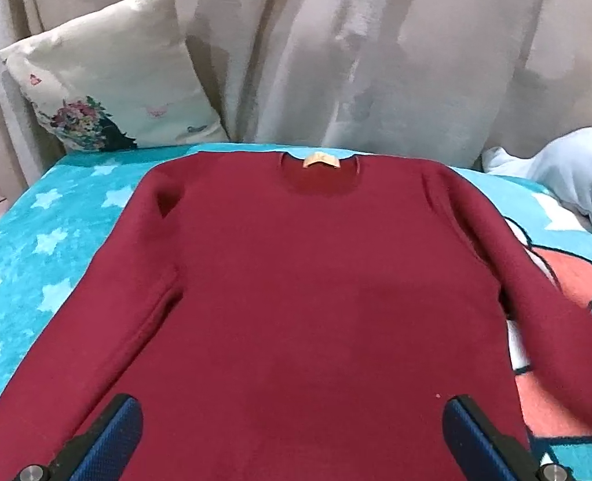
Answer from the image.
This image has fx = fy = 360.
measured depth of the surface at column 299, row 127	56.0 centimetres
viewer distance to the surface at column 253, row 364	25.9 centimetres
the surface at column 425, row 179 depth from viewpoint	43.9 centimetres
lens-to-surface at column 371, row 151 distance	56.0 centimetres
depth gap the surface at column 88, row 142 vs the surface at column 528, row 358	26.9 centimetres
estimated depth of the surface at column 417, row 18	39.1 centimetres
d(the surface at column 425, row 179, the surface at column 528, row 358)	26.1 centimetres
